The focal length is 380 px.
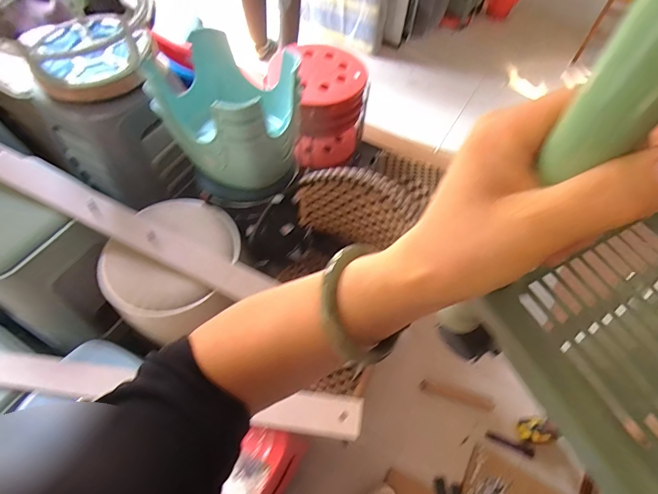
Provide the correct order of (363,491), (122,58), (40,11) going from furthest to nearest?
(40,11) → (363,491) → (122,58)

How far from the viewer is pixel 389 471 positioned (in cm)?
123.1

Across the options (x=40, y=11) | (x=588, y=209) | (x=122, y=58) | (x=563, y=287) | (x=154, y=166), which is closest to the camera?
(x=588, y=209)

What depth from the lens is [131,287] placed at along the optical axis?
866 millimetres

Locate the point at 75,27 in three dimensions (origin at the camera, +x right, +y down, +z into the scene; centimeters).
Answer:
(-65.3, -56.6, 99.2)

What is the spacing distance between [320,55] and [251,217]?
59.3cm

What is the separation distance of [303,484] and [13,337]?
964 mm

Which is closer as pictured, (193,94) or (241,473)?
(241,473)

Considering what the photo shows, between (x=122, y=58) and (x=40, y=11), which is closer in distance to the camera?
(x=122, y=58)

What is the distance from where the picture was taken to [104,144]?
0.990m

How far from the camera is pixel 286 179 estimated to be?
41.90 inches

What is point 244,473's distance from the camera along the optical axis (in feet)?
2.517

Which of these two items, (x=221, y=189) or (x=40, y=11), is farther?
(x=40, y=11)

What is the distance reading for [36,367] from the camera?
0.936 meters

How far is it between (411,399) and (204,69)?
3.989 ft

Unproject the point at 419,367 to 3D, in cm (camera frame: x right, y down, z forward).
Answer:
(32.9, 43.6, 135.3)

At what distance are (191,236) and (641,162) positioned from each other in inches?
36.07

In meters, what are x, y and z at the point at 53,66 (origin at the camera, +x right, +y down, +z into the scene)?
(-0.624, -0.410, 0.873)

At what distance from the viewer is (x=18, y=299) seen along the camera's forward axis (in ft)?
3.333

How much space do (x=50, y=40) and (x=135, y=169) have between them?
35.7 centimetres

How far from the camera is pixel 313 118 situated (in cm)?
112.3

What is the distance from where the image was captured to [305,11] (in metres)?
2.468

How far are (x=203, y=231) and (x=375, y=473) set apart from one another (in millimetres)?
952
